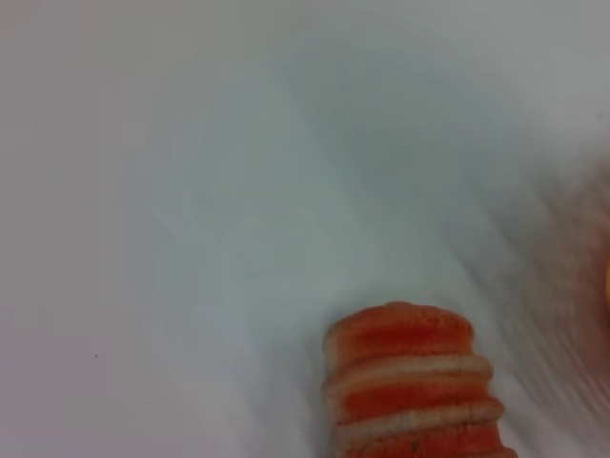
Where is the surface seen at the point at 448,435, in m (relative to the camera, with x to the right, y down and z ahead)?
(0.047, 0.064, 0.185)

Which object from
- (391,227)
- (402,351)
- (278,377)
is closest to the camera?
(402,351)

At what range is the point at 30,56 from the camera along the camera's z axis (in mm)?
255

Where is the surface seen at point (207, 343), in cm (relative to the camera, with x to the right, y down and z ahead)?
(-3.5, 4.3, 22.5)

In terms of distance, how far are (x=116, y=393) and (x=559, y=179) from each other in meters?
0.217

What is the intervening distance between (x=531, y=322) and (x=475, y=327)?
0.085ft

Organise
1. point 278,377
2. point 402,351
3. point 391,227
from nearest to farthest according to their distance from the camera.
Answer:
point 402,351 → point 278,377 → point 391,227

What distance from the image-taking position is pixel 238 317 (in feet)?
0.755

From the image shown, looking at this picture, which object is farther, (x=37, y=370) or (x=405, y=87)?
(x=405, y=87)

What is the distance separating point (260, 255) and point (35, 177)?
0.096m

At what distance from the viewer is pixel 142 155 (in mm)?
247

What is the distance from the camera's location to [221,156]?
0.831 feet

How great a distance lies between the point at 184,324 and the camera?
0.226 meters

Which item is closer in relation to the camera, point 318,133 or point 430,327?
point 430,327

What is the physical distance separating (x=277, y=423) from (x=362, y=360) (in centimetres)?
4.8

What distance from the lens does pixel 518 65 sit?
29.9 cm

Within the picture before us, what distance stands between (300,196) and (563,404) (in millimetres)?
138

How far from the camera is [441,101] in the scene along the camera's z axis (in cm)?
28.3

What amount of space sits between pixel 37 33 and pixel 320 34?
0.423 feet

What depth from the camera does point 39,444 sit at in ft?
0.666

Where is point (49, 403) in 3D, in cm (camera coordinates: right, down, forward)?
(-8.9, 6.1, 20.8)

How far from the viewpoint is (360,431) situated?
0.606 ft

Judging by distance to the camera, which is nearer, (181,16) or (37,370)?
(37,370)
